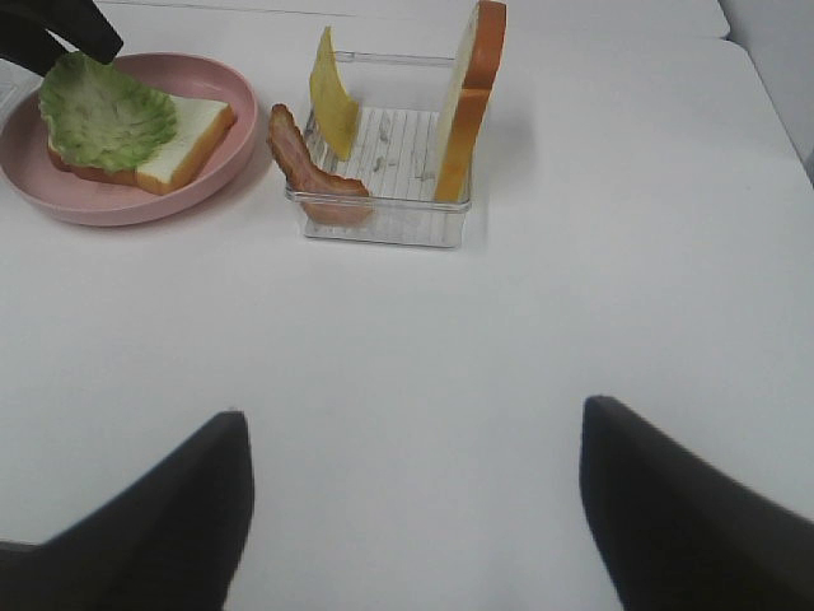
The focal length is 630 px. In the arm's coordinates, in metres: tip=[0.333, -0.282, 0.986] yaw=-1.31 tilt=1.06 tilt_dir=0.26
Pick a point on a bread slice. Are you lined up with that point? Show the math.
Bread slice: pixel (478, 50)
Going straight down, the gripper lands: below the picture
Gap right in the picture ≈ 0.051 m
Gap up in the picture ≈ 0.325 m
Picture right, in the arm's axes = (cos(yaw), sin(yaw)) = (cos(-1.31), sin(-1.31)) = (0.258, -0.966)
Picture up, in the arm's axes = (-sin(yaw), cos(yaw)) = (0.966, 0.258)
Move = gap right × picture right + gap up × picture up = 0.051 × (0.258, -0.966) + 0.325 × (0.966, 0.258) = (0.327, 0.035) m
Target = tip + move = (0.333, -0.282) + (0.327, 0.035) = (0.660, -0.247) m
Distance to move = √(0.327² + 0.035²) = 0.329 m
Lined up (within 0.02 m)? 0.329 ≥ 0.02, so no
